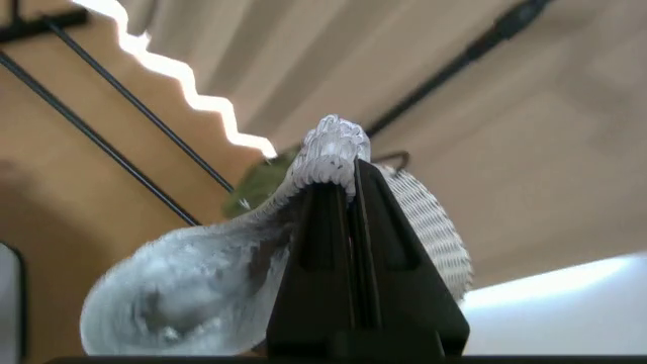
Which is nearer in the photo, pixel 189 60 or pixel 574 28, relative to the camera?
pixel 574 28

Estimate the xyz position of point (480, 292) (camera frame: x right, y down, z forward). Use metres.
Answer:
(0.517, 0.358, 1.066)

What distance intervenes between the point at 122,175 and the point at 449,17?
0.802m

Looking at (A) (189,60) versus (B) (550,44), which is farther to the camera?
(A) (189,60)

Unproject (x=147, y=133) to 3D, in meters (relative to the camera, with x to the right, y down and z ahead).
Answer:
(-0.436, -0.121, 0.821)

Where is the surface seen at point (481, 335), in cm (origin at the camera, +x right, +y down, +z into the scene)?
(48.1, 45.8, 98.2)

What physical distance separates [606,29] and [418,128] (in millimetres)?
422

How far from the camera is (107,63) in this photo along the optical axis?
0.831m

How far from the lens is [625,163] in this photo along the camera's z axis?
0.763m

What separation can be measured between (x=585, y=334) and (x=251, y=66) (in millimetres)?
1084

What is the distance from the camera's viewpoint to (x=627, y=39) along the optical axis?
63.5 centimetres

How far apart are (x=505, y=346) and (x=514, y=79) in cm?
71.0

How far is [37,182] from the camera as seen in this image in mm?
642

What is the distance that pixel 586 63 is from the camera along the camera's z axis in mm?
680

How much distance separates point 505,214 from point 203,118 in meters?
0.908

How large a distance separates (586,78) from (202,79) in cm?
96.9

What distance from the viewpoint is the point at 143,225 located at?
0.724 metres

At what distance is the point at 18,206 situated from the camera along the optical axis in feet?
1.990

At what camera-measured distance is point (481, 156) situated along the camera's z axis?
0.900 m

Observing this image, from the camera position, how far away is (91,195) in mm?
691
